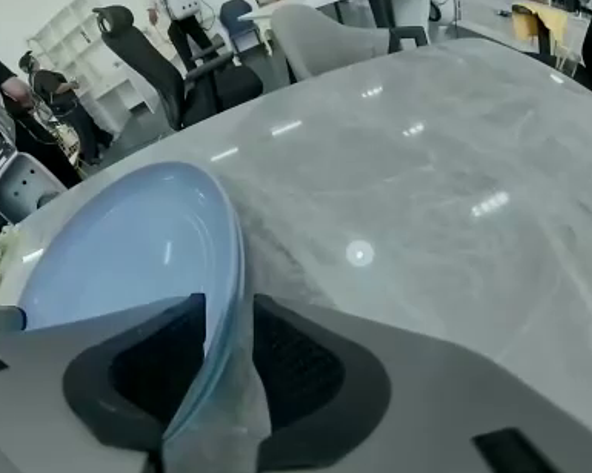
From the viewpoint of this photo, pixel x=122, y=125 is 2443 millimeters away.
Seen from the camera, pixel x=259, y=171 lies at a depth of 211 millimeters.
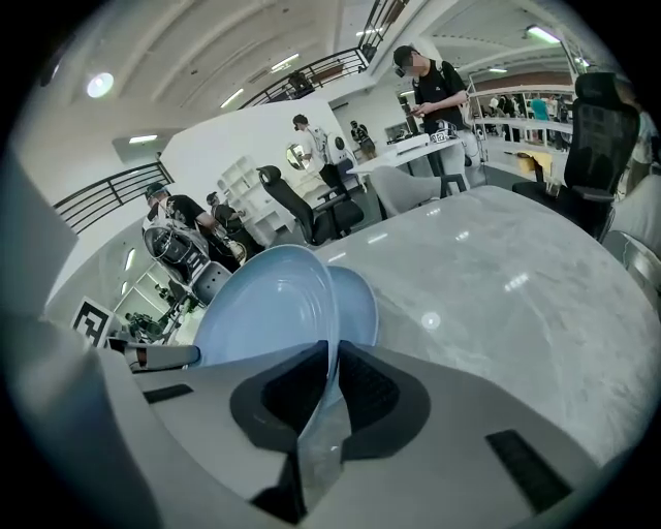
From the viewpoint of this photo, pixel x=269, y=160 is 2748 millimeters away.
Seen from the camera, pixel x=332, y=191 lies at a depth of 1564 millimeters.
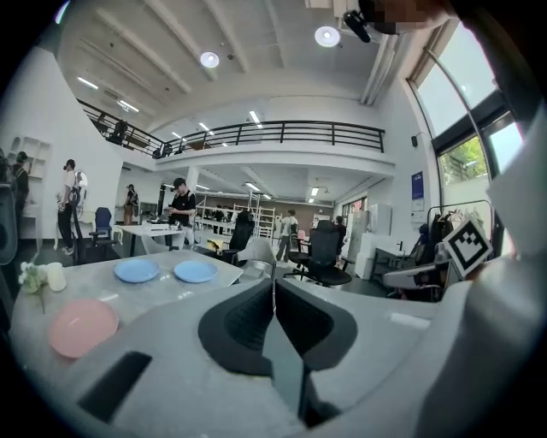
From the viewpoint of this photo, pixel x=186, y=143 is 4105 millimeters away.
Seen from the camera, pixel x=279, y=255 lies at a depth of 3916 millimeters.
